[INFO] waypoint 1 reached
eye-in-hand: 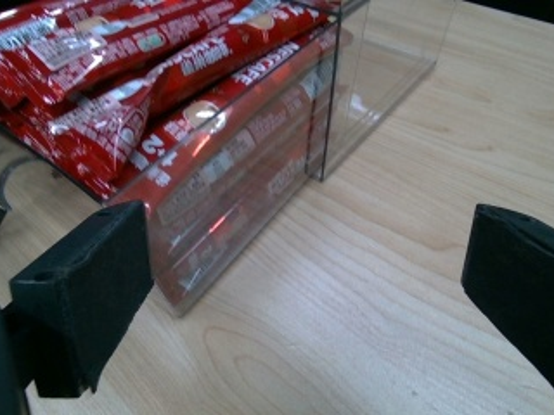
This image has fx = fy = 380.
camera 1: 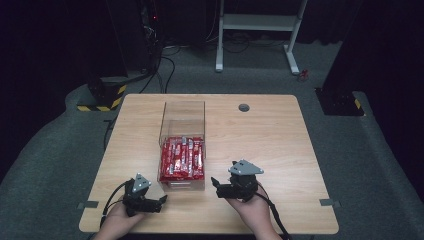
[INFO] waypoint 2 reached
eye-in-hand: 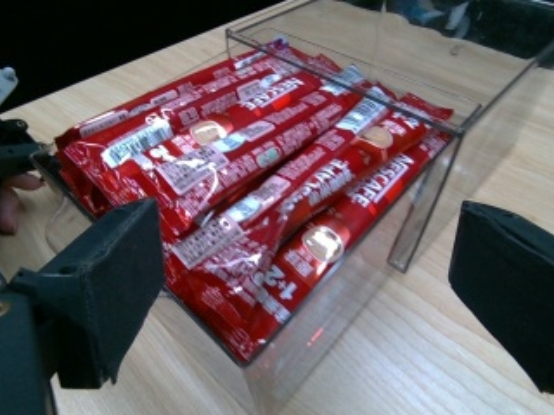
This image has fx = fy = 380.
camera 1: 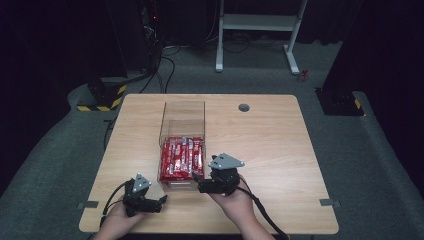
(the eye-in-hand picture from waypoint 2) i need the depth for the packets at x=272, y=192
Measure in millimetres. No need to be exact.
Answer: Looks like 155 mm.
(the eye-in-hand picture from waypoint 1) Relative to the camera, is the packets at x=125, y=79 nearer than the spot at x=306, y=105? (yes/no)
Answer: yes
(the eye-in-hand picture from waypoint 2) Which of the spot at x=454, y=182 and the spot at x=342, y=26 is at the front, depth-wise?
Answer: The spot at x=454, y=182 sits closer.
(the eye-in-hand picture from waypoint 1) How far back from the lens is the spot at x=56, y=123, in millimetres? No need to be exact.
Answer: I'd say 137 mm.
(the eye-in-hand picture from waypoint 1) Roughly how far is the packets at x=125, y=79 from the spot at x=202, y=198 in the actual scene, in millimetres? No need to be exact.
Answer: The distance is about 60 mm.
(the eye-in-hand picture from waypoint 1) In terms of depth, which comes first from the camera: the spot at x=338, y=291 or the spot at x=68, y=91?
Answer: It looks like the spot at x=68, y=91 is nearer.
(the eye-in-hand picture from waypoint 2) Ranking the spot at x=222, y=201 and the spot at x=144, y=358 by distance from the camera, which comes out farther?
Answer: That would be the spot at x=144, y=358.
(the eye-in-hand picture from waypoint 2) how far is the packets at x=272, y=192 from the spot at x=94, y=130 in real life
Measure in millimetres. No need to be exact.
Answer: Roughly 88 mm.
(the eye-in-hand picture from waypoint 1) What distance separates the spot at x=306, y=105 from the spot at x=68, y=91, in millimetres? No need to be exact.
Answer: That's roughly 108 mm.
